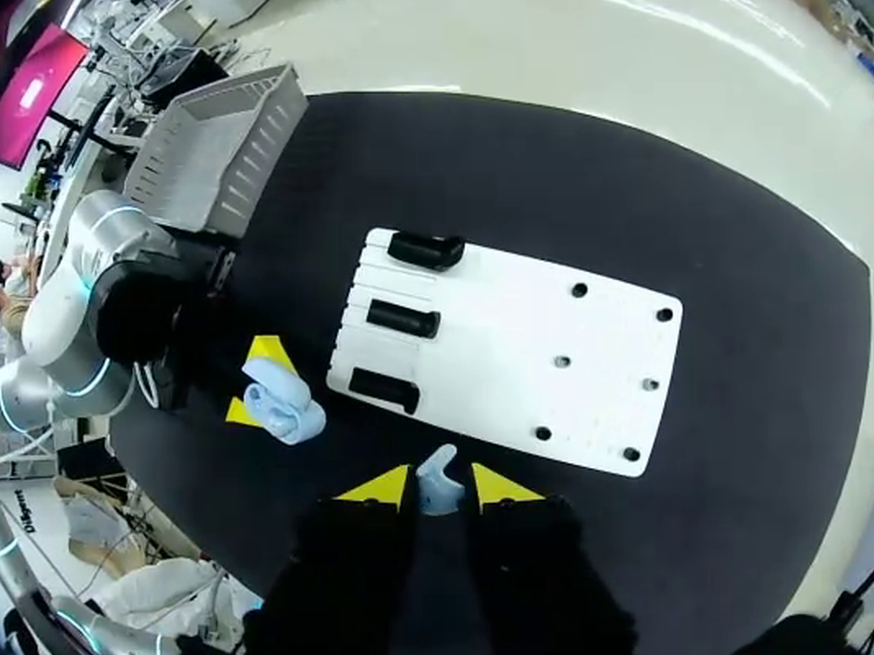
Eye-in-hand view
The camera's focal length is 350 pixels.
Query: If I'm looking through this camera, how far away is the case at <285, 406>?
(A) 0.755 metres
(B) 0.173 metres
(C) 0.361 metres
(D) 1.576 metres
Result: (B) 0.173 metres
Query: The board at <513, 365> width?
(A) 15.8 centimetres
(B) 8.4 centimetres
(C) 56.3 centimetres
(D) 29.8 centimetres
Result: (A) 15.8 centimetres
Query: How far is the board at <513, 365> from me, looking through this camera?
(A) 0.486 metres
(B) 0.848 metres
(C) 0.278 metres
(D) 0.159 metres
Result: (C) 0.278 metres
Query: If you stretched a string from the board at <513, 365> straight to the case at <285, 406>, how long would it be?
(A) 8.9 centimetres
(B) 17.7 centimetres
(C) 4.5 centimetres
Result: (B) 17.7 centimetres
